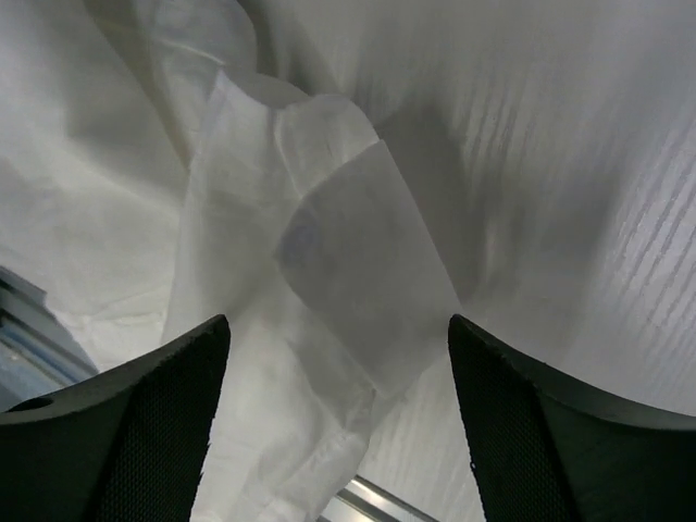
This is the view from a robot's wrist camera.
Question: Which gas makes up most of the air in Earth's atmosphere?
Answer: Nitrogen

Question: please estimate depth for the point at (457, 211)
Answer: 164 millimetres

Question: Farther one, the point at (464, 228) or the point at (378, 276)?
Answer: the point at (464, 228)

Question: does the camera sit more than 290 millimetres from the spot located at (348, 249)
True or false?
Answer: false

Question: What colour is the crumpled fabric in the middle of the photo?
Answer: The crumpled fabric is white.

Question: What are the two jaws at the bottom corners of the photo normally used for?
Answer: Gripping and holding objects

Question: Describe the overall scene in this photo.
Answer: A creased piece of fabric lies loosely over a pale surface with a faint streaky pattern, seen from above. Two parts of a robot tool come in from the lower corners, and shiny metallic strips show near the lower left and bottom edges.

